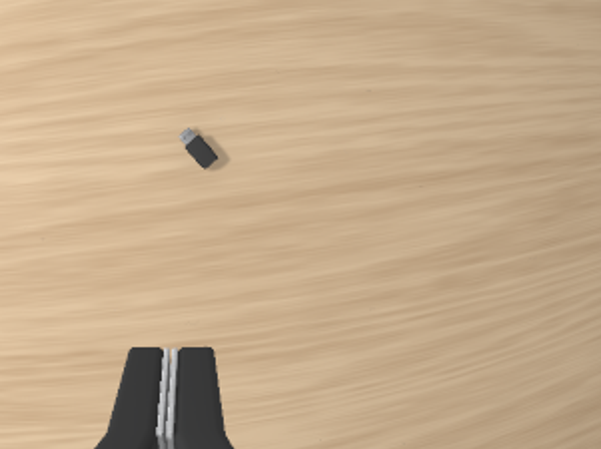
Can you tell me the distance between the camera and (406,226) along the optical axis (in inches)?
13.77

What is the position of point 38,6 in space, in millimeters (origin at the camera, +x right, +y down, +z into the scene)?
(-155, -130, 295)

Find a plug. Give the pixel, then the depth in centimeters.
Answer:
(198,148), 31.4 centimeters

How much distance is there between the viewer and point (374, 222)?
34.5 cm

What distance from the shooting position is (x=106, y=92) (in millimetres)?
307

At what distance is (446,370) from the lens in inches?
14.25

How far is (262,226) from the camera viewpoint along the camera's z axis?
0.331 metres

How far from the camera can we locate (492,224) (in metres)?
0.363

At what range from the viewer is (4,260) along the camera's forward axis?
0.985ft

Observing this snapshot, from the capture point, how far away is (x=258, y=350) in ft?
1.098
